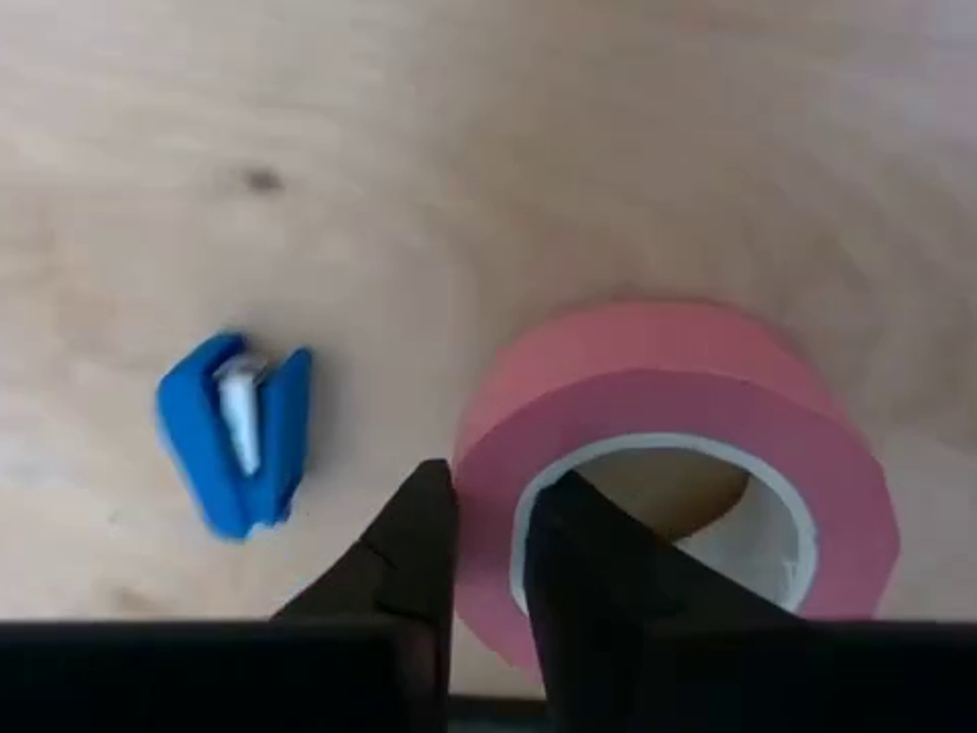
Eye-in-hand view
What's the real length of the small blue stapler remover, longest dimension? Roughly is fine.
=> Approx. 39 millimeters
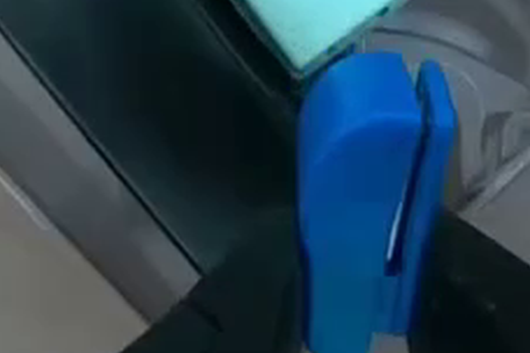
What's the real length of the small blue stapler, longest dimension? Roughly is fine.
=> Approx. 36 millimeters
